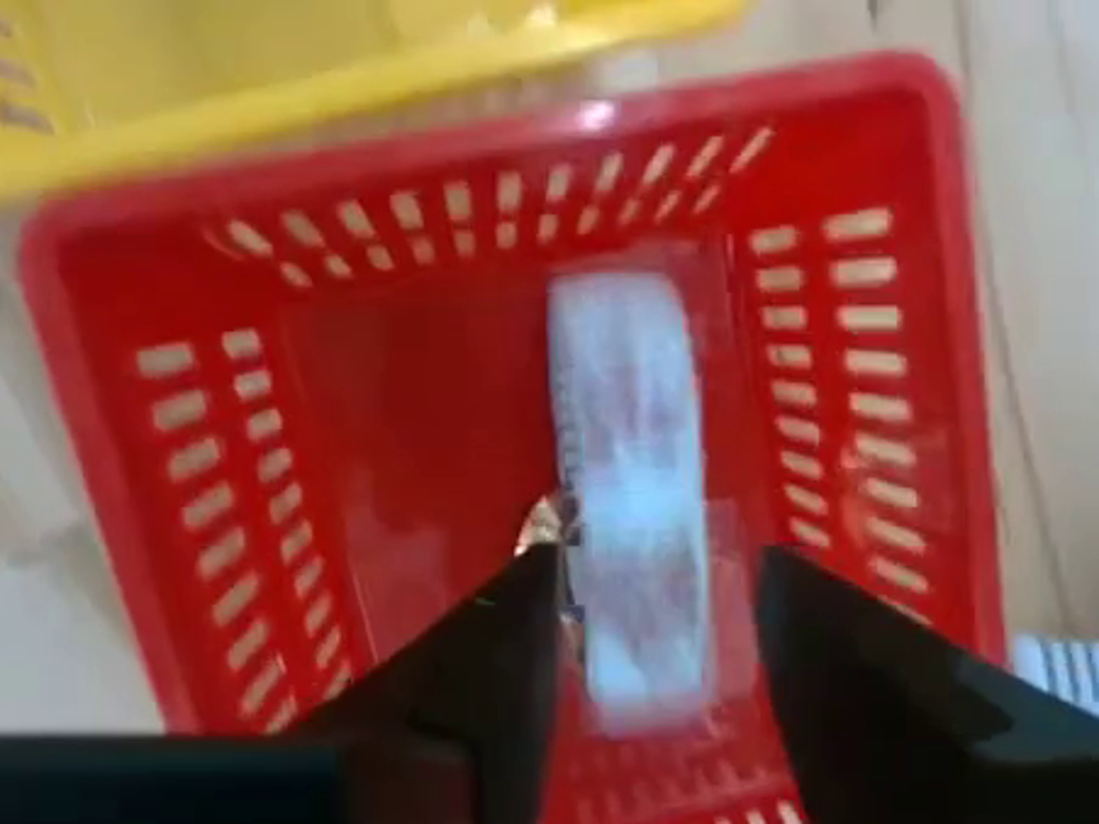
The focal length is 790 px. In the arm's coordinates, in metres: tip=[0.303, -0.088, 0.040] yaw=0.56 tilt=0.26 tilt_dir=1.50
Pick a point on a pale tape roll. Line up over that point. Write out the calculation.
Pale tape roll: pixel (634, 527)
Spot straight below the gripper: (641, 547)
Gap right in the image ≈ -0.001 m
Gap up in the image ≈ 0.003 m
Image right, in the arm's axes = (cos(yaw), sin(yaw)) = (cos(0.56), sin(0.56)) = (0.847, 0.531)
Image up, in the arm's axes = (-sin(yaw), cos(yaw)) = (-0.531, 0.847)
Move = gap right × image right + gap up × image up = -0.001 × (0.847, 0.531) + 0.003 × (-0.531, 0.847) = (-0.002, 0.002) m
New position = tip + move = (0.303, -0.088) + (-0.002, 0.002) = (0.301, -0.086) m
Distance to move = √((-0.002)² + 0.002²) = 0.003 m
Lined up before moving (within 0.02 m)? 0.003 < 0.02, so yes
